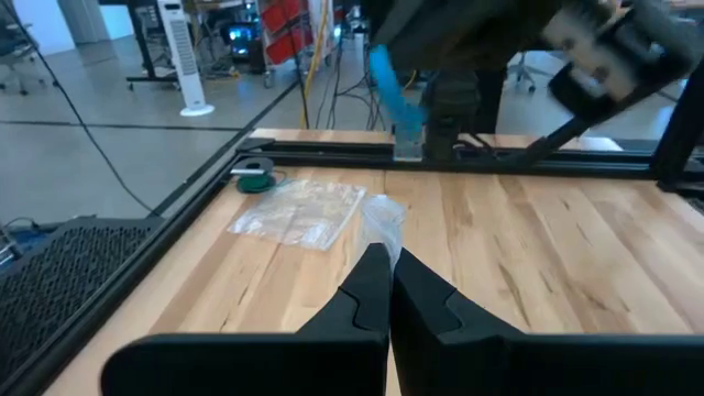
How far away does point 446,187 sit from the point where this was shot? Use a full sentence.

Seen from the camera, point 446,187 lies at a depth of 57.9 cm.

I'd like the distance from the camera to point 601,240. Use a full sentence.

As far as I can tell, point 601,240 is 45.8 cm from the camera.

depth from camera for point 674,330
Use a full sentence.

Looking through the camera, point 674,330 is about 34.1 cm away.

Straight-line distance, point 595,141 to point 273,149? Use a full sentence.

Going straight from point 595,141 to point 273,149 covers 63.7 cm.

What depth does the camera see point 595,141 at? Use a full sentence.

The range from the camera to point 595,141 is 70.3 cm.

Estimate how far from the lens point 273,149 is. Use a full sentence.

The range from the camera to point 273,149 is 68.9 cm.

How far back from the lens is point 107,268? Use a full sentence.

The distance from the camera to point 107,268 is 65.4 cm.

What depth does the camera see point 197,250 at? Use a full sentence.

The range from the camera to point 197,250 is 46.2 cm.

